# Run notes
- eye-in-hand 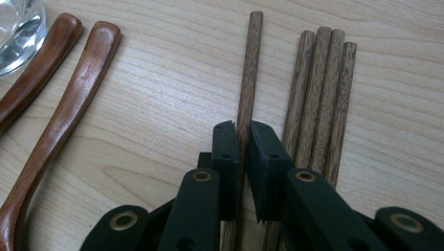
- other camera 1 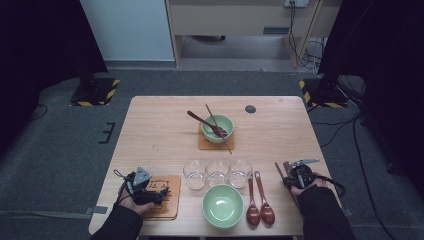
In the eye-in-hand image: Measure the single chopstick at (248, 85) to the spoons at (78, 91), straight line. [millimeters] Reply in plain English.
Straight-line distance, the single chopstick at (248, 85) to the spoons at (78, 91): 90mm.
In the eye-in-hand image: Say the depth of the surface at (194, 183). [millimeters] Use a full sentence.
From where the picture was taken, the surface at (194, 183) is about 66mm away.
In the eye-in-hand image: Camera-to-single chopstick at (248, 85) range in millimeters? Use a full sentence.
Judging by eye, the single chopstick at (248, 85) is 119mm from the camera.
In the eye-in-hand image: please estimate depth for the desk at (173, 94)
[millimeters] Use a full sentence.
The camera's distance to the desk at (173, 94) comes out to 122mm.
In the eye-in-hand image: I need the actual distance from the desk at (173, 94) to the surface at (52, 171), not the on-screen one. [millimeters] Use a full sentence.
Measured point to point, the desk at (173, 94) and the surface at (52, 171) are 73mm apart.
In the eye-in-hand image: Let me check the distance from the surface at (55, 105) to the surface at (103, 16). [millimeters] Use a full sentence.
The 3D distance between the surface at (55, 105) and the surface at (103, 16) comes to 60mm.
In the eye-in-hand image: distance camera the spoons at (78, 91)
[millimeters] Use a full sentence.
Along the camera's viewing axis, the spoons at (78, 91) are 119mm out.
